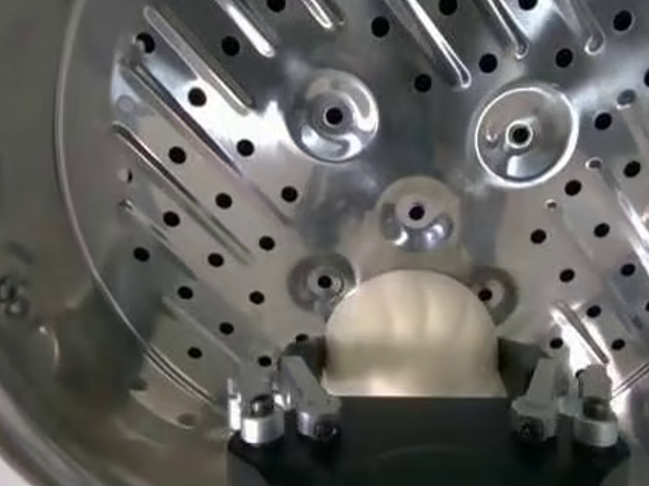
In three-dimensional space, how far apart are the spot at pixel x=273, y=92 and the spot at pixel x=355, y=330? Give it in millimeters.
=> Estimated: 107 mm.
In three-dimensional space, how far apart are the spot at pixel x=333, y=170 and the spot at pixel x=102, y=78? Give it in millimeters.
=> Estimated: 90 mm.
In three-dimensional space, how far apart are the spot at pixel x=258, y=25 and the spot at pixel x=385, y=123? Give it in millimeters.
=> Estimated: 57 mm.
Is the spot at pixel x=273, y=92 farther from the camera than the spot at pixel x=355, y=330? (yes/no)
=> no
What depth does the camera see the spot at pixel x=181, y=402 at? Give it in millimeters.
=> The camera is 248 mm from the spot at pixel x=181, y=402.
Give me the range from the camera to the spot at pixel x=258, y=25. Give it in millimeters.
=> Depth: 182 mm.
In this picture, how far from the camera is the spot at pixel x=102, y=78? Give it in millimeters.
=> The camera is 194 mm from the spot at pixel x=102, y=78.
